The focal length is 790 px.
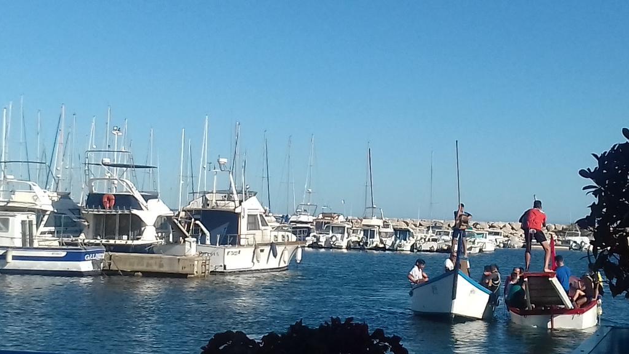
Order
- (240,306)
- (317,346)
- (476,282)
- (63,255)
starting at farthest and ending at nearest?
(63,255) > (240,306) > (476,282) > (317,346)

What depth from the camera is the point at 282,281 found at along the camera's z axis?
45935mm

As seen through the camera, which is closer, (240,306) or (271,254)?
(240,306)

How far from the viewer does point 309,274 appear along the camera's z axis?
52154 millimetres

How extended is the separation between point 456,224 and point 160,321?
10.7 meters

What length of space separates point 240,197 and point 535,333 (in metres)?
29.5

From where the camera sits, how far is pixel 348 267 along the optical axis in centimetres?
6218

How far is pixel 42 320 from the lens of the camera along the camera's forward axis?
26592 mm

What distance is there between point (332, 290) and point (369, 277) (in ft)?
31.4

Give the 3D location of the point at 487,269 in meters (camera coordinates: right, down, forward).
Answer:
(6.06, 3.23, 27.61)

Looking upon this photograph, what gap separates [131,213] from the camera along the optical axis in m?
46.8

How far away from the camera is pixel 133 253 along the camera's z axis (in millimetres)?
45811

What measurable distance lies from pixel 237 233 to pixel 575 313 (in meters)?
28.5

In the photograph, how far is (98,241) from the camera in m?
45.9

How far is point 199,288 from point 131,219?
9.95 metres

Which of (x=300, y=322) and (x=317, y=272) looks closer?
(x=300, y=322)

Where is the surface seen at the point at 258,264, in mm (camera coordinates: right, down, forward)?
(-3429, 5380, 48623)

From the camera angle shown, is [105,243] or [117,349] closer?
[117,349]

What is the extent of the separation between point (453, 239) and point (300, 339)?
2098 cm

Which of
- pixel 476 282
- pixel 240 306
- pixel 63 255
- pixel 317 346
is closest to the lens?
pixel 317 346

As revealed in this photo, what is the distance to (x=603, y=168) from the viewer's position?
19.7ft

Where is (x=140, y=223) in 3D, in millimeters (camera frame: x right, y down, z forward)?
(-10380, 2756, 47155)

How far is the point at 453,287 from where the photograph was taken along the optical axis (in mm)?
25702
